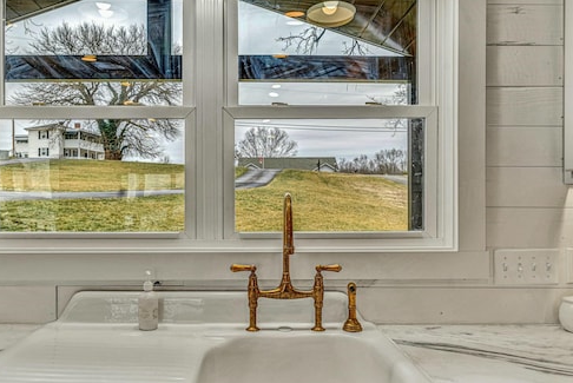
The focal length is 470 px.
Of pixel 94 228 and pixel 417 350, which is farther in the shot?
pixel 94 228

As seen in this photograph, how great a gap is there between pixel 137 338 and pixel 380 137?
40.5 inches

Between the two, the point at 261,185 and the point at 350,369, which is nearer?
the point at 350,369

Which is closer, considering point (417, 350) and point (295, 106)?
point (417, 350)

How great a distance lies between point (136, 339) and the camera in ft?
4.33

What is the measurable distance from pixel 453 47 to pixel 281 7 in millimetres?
588

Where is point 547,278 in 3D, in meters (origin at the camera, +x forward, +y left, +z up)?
(1.61, -0.86, -0.29)

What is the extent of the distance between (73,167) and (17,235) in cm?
30

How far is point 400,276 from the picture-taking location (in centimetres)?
155

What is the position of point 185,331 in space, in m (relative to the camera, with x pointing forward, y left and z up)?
(1.39, 0.30, -0.42)

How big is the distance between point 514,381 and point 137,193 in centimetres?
122

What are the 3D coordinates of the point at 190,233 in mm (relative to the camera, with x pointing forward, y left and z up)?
(1592, 330, -146)

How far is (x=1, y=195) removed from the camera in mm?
1560

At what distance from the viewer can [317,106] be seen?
1.62 m

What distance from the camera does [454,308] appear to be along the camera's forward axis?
1.58 metres

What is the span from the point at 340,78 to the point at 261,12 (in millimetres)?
356

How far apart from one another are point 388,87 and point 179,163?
77cm

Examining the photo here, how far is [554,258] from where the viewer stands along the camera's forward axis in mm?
1613

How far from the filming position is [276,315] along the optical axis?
147cm

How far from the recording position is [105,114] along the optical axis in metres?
1.56

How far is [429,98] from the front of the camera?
168cm
